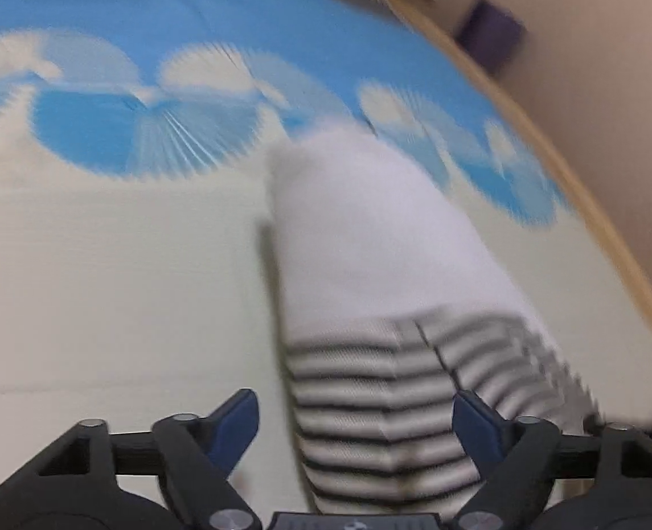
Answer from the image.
<question>Say the depth of the spot at pixel (x=179, y=296).</question>
<answer>10.8 inches</answer>
<question>What's the as-the-crow-flies distance from the spot at pixel (x=513, y=91) to the spot at pixel (x=307, y=127)?</question>
<answer>44.3 inches</answer>
<question>Need depth of the spot at pixel (x=92, y=12) from the camera.</question>
<answer>19.7 inches</answer>
<question>Find the depth of the spot at pixel (x=513, y=91).</question>
<answer>51.1 inches</answer>
<question>Is the spot at pixel (x=590, y=166) nearer to the camera than the spot at pixel (x=307, y=127), or the other way round?</question>
<answer>The spot at pixel (x=307, y=127)</answer>
<question>How far is the spot at pixel (x=584, y=151) from me, looking through this camera?</question>
<answer>42.9 inches</answer>
<question>What's the distance to the spot at pixel (x=541, y=192) from the camera position?</question>
<answer>28.6 inches</answer>
